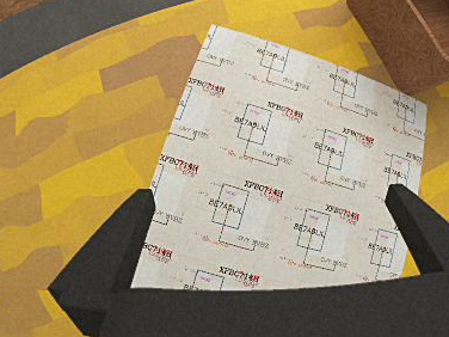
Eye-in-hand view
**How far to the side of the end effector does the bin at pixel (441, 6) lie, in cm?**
22.4cm to the right

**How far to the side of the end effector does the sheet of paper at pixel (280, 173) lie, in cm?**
1.5cm to the right

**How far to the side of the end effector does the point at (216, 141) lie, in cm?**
3.1cm to the left

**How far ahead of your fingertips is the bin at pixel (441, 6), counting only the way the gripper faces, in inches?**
about 9.7in

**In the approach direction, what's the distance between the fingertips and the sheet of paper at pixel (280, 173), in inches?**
about 3.7in

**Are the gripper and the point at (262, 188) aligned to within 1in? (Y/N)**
N

